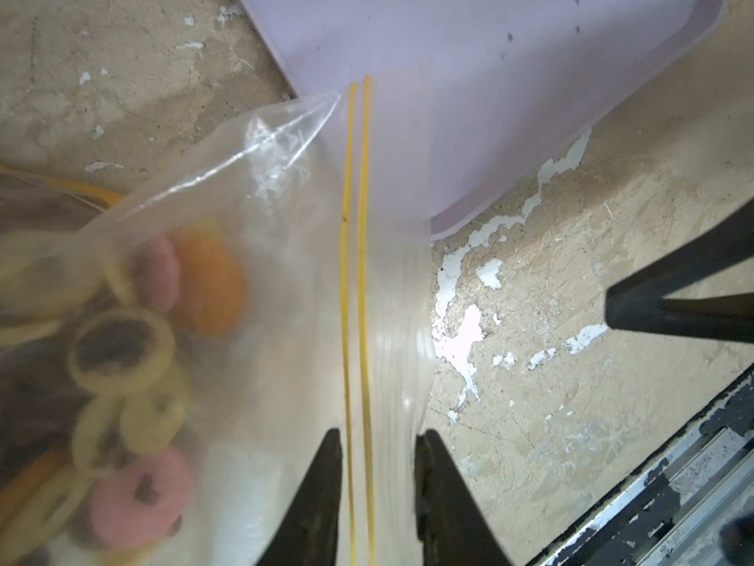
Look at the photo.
**Question:** Would tapping the ziploc bag @ column 230, row 328 from the left move it closer to the middle of the image?
**Answer:** Yes.

**Question:** Pushing the ziploc bag @ column 230, row 328 from its left side in the image, would it travel toward the middle or the edge of the photo?
**Answer:** The middle.

